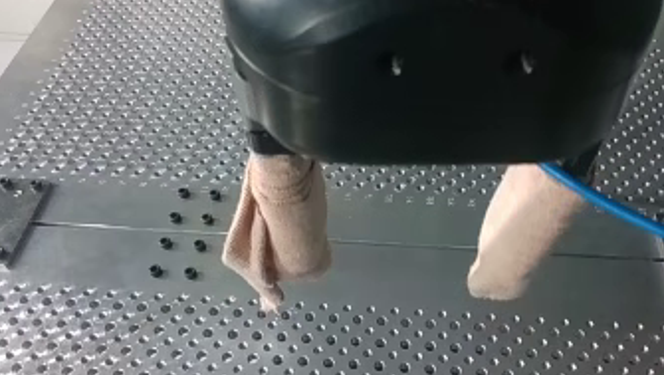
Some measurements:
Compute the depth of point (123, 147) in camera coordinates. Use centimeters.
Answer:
63.9cm.
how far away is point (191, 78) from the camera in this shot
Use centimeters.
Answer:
71.0cm.
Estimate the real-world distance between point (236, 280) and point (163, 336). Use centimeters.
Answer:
7.3cm.
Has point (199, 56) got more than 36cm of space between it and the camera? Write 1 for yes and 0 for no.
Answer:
1
